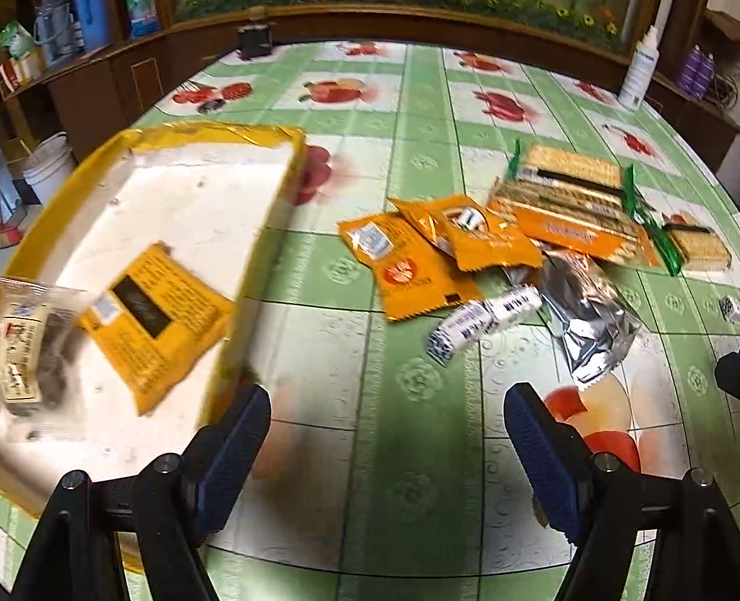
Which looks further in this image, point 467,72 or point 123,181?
point 467,72

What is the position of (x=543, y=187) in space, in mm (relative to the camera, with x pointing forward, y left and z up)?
(238, -127, 82)

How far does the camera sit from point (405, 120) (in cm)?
34.0

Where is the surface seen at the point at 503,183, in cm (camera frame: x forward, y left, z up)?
(23.8, -9.4, 8.3)

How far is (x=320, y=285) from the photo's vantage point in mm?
213

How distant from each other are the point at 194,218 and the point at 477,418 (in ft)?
0.75

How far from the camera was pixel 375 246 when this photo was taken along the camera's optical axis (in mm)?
216

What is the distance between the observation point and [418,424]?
0.17 metres

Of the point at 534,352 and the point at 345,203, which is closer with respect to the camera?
the point at 534,352

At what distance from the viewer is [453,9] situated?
0.93m

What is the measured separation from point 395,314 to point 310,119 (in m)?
0.26

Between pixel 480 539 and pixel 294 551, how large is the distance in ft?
0.27

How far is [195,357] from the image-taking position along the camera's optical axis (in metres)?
0.17

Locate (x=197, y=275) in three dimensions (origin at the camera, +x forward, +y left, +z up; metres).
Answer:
(0.213, 0.109, 0.016)

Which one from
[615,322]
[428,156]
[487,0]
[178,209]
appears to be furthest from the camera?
[487,0]

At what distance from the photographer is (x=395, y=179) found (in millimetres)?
275

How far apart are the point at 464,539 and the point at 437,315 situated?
11.9cm

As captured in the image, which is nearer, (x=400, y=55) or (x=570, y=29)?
(x=400, y=55)

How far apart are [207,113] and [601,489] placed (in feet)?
1.51

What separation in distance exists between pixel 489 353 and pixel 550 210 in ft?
0.33

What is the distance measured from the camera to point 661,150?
0.38m

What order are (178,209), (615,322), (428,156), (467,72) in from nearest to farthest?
1. (615,322)
2. (178,209)
3. (428,156)
4. (467,72)

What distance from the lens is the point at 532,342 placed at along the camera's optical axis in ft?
0.63
